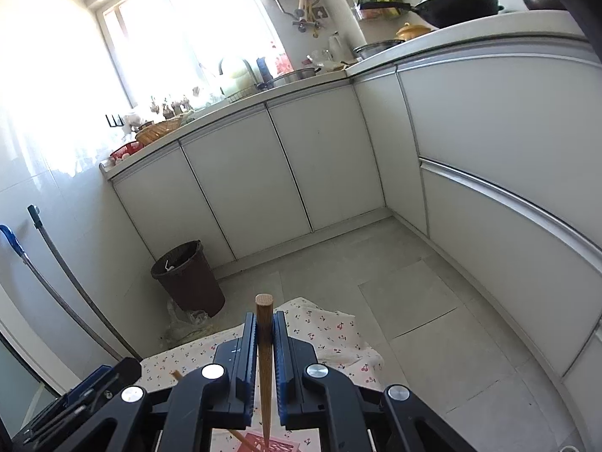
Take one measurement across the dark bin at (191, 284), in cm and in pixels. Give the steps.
Actual size ≈ 21.4 cm
Edge pixels: (168, 293), (213, 273)
Size in the image = √((213 - 168)² + (293 - 273)²) = 49 px
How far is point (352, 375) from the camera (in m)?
0.40
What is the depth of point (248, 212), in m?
1.19
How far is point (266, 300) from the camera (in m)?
0.11
